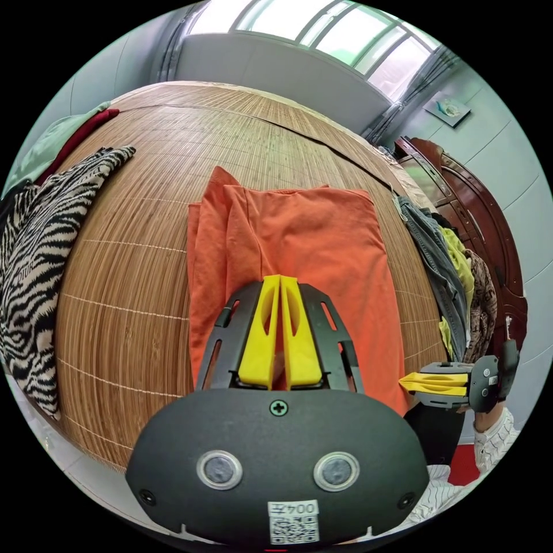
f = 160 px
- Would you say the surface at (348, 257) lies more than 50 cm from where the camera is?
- No.
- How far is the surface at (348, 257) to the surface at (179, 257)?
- 22.0 cm.
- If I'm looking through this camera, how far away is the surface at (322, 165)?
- 36.4 cm.
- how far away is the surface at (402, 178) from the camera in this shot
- 93.2 cm.
